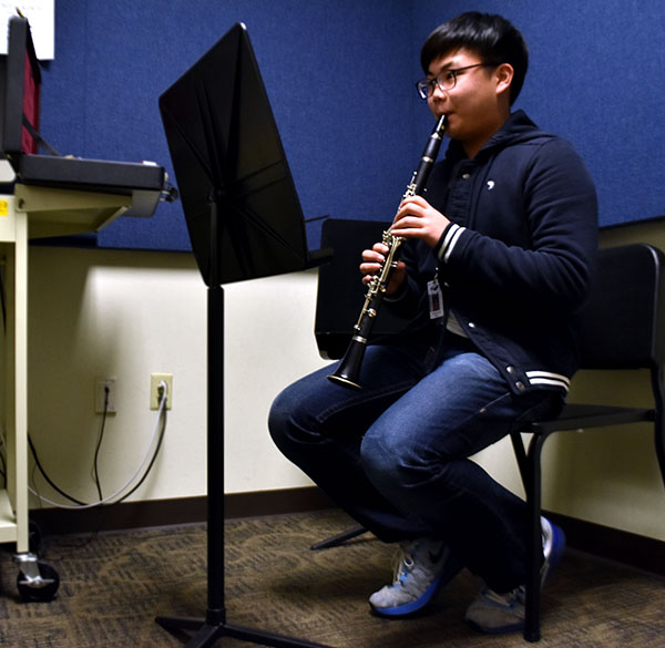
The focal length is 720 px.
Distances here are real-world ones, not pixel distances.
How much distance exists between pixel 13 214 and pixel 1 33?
0.73 m

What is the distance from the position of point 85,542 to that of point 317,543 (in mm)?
623

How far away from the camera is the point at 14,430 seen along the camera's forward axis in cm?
162

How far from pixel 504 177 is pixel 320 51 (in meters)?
1.20

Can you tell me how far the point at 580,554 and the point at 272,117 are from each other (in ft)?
4.56

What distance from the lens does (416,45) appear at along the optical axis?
247 cm

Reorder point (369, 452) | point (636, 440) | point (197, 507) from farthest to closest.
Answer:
point (197, 507), point (636, 440), point (369, 452)

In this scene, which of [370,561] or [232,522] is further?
[232,522]

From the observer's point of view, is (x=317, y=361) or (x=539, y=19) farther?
(x=317, y=361)

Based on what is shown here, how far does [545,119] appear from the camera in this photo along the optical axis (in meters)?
1.92

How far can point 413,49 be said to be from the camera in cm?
247

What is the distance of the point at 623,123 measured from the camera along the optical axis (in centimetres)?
169

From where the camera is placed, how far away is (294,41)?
2281mm

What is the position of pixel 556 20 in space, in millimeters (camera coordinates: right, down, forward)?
(592, -801, 1889)

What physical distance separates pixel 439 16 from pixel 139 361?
1479 millimetres

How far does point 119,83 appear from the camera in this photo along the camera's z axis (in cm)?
205

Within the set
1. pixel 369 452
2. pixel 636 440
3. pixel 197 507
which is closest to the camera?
pixel 369 452

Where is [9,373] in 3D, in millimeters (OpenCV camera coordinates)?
(-772, 119, 1710)

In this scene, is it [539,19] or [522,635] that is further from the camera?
[539,19]

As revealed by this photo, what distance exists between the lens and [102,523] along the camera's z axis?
6.63ft

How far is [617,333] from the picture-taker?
61.7 inches

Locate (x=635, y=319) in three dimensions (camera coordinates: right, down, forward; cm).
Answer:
(65, -1, 153)

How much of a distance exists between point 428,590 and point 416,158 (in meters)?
1.53
